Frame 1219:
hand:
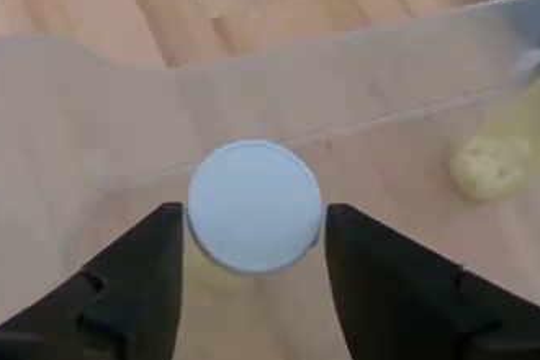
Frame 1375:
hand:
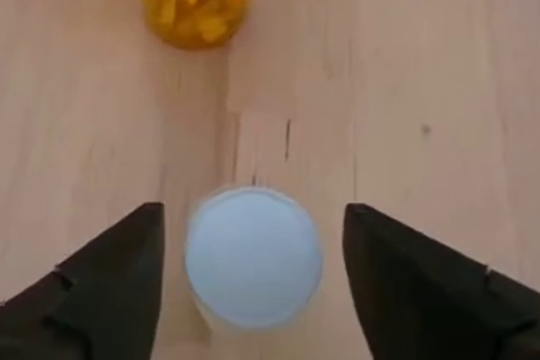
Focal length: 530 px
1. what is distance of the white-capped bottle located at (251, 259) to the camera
Approx. 9.9cm
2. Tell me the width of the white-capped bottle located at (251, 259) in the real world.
Approx. 2.6cm
